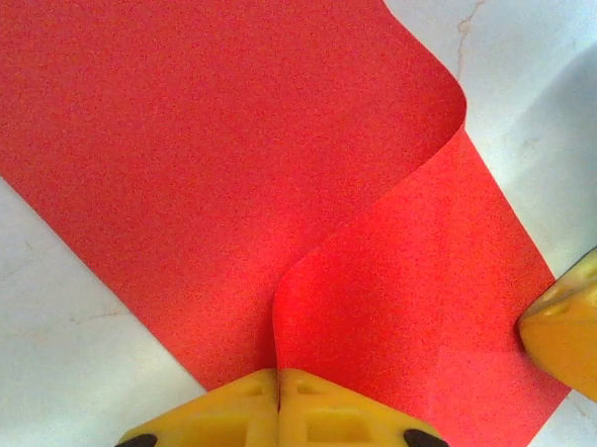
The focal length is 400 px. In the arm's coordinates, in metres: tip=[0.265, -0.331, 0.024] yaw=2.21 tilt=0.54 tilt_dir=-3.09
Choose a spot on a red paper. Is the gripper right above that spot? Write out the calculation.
Red paper: pixel (193, 141)
Going straight down, the gripper lands at: (271, 380)
Gap right in the image: about -0.019 m
Gap up in the image: about 0.059 m
Image right, in the arm's axes = (cos(yaw), sin(yaw)) = (cos(2.21), sin(2.21)) = (-0.597, 0.803)
Image up, in the arm's axes = (-sin(yaw), cos(yaw)) = (-0.803, -0.597)
Move = gap right * image right + gap up * image up = -0.019 * (-0.597, 0.803) + 0.059 * (-0.803, -0.597) = (-0.036, -0.050) m
Goal = tip + move = (0.265, -0.331) + (-0.036, -0.050) = (0.229, -0.381) m
Length of the move = sqrt((-0.036)^2 + (-0.050)^2) = 0.062 m
Lined up (within 0.02 m)? 0.062 >= 0.02, so no
